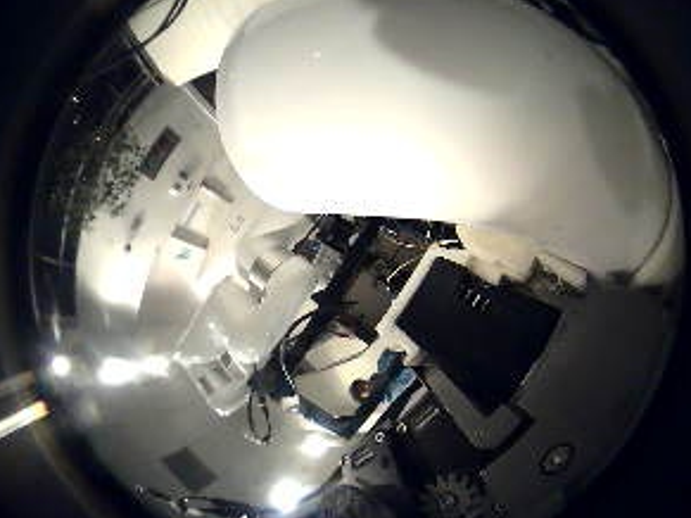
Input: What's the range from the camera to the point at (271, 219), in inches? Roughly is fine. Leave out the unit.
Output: 12
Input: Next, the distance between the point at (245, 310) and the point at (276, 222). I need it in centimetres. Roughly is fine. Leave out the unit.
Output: 15
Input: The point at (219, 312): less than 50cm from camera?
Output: yes
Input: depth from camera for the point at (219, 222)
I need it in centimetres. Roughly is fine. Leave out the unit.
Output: 286
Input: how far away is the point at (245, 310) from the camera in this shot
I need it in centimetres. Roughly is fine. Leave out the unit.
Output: 27
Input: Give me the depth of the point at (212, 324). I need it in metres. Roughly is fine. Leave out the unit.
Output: 0.25
